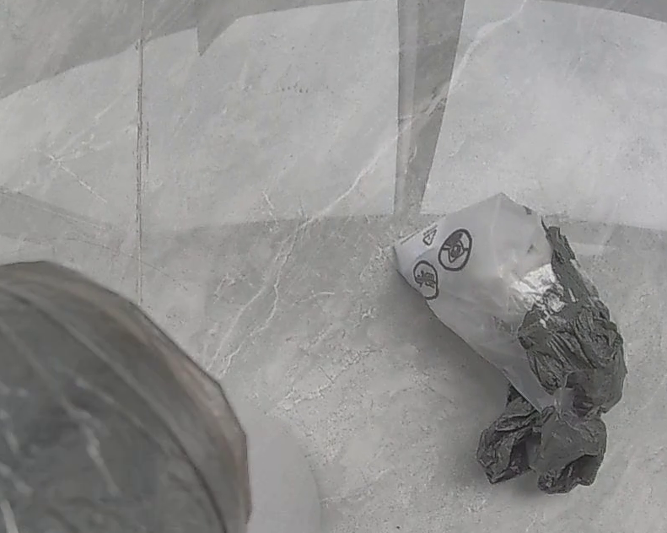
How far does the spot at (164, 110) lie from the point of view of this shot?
Estimated at 360 mm.
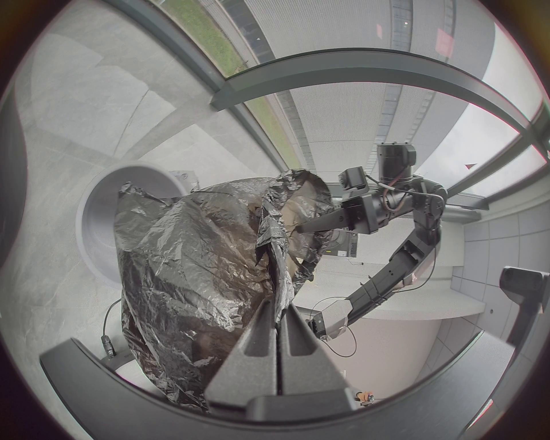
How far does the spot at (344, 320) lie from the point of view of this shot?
Estimated at 367 mm.
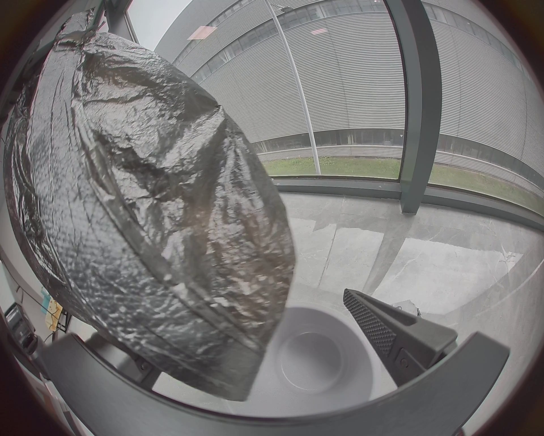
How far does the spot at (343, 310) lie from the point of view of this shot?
Estimated at 351 mm.
